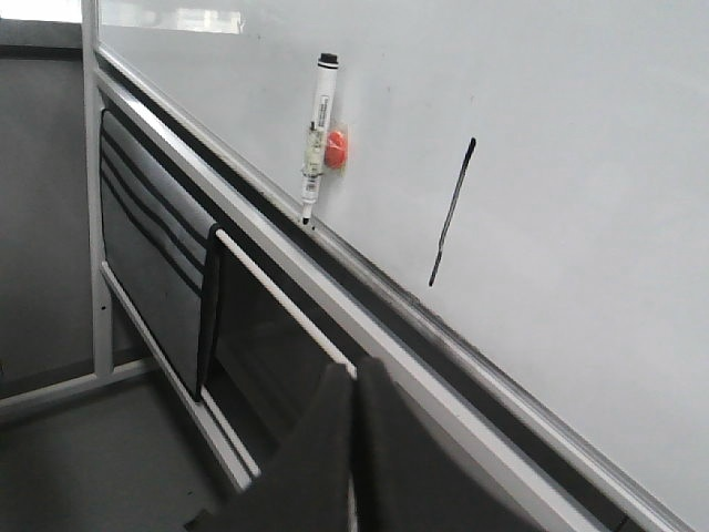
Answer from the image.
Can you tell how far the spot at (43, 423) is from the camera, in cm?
122.8 cm or so.

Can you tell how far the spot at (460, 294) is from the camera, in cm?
36.0 cm or so.

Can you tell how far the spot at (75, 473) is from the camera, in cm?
114.4 cm or so.

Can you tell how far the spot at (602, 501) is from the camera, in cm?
30.9 cm or so.

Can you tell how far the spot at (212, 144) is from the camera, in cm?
60.4 cm or so.

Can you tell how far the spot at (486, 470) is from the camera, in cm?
36.4 cm or so.

